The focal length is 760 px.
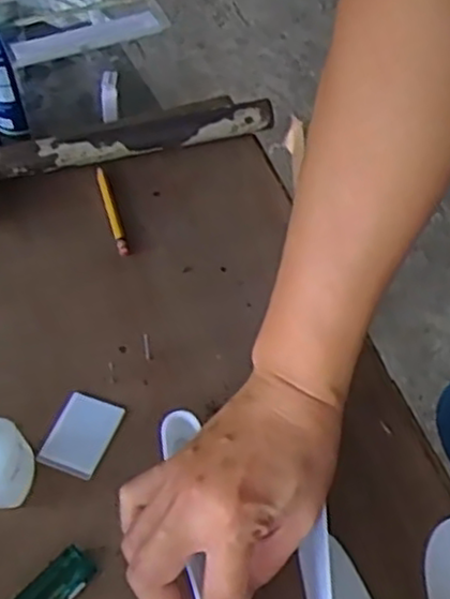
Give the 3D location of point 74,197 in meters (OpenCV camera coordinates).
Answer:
(-0.127, -0.086, 0.643)

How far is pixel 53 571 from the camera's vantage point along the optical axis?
453 mm

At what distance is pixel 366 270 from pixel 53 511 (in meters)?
0.25

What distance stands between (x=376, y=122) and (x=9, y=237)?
362 millimetres

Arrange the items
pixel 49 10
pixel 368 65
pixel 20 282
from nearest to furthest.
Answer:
1. pixel 368 65
2. pixel 20 282
3. pixel 49 10

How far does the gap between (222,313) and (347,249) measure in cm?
19.8

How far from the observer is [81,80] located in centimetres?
74.3

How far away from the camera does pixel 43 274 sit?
23.68 inches

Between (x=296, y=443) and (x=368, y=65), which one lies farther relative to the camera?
(x=296, y=443)

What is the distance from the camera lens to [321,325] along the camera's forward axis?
0.41m

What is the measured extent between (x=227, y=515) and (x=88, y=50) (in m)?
0.50

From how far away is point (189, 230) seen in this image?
62.4 centimetres

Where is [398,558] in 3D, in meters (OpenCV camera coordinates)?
(0.105, 0.157, 0.460)

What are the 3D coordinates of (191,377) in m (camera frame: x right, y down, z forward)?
(-0.024, 0.055, 0.540)

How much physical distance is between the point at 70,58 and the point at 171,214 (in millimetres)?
207

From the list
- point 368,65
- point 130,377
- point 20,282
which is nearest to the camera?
point 368,65

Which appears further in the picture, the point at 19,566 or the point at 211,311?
the point at 211,311

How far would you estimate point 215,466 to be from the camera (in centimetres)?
39.9

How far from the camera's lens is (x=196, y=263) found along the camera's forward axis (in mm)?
601

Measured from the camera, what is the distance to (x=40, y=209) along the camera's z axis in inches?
25.03

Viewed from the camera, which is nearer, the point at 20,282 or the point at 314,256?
the point at 314,256

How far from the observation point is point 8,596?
45.2 cm
